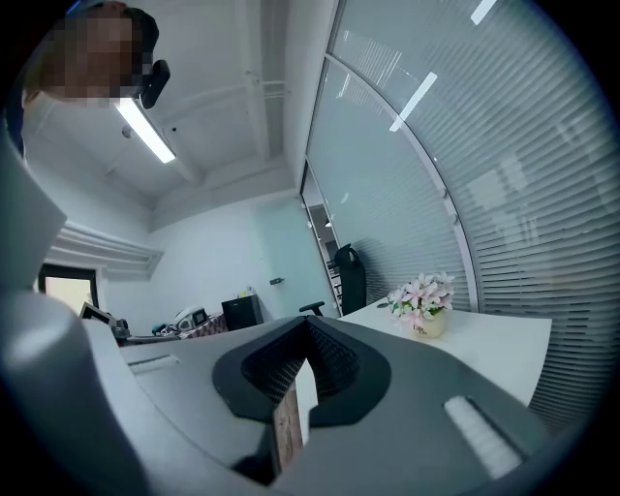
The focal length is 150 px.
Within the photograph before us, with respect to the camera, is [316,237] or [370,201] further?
[316,237]

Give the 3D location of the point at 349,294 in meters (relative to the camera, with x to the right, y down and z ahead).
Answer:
(0.314, 0.398, 1.121)

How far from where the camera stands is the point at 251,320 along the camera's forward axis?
1.746 metres

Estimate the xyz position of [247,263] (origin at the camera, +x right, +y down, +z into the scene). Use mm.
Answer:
(-1000, 308, 2213)

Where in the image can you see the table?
(485, 339)

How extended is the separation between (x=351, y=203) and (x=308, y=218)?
1.476 metres

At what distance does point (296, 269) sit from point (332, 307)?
852mm

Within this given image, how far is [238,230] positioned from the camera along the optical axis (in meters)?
2.303

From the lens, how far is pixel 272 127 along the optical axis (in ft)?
7.210

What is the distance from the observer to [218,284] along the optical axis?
2086 mm

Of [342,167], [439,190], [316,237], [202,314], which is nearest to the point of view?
[439,190]

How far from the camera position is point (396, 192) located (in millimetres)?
625

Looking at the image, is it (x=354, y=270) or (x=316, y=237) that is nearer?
(x=354, y=270)

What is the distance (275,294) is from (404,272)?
1.911 m

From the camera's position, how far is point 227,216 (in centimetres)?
232.8

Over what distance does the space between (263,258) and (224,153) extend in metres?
2.159

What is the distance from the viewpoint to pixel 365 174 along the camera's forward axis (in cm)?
79.9

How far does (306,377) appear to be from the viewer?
0.374 meters
